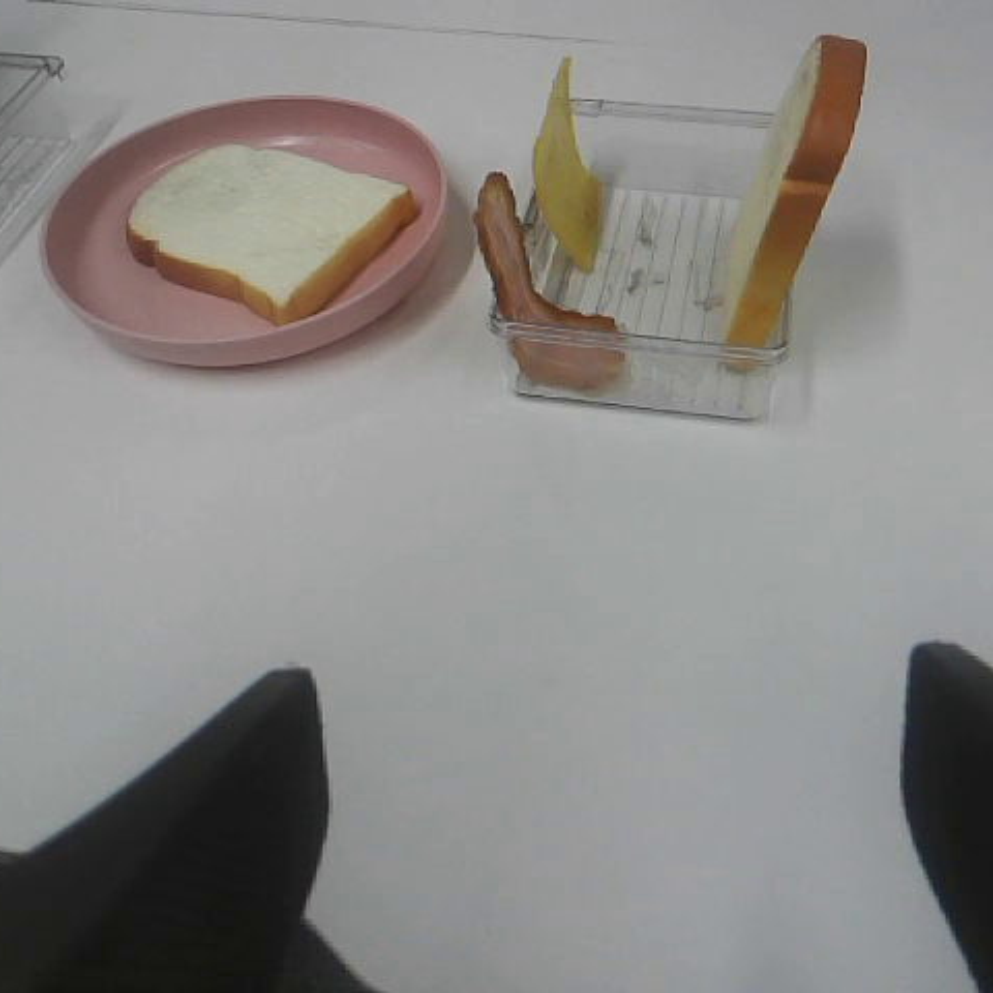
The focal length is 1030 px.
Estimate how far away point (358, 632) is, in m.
0.41
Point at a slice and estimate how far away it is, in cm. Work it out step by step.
Position in the image: (269, 228)
Edge pixels: (139, 197), (366, 261)
Size in pixels = √((366 - 139)² + (261 - 197)²) = 236 px
Physical size ≈ 12.6 cm
Distance = focal length · physical size / size in pixels = 1030 · 12.6 / 236 = 55.0 cm
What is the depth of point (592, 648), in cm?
40.1
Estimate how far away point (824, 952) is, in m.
0.33
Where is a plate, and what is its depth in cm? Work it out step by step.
Position in the image: (164, 321)
Edge pixels: (44, 231), (441, 231)
Size in pixels = 441 - 44 = 397 px
Physical size ≈ 20.0 cm
Distance = focal length · physical size / size in pixels = 1030 · 20.0 / 397 = 51.9 cm
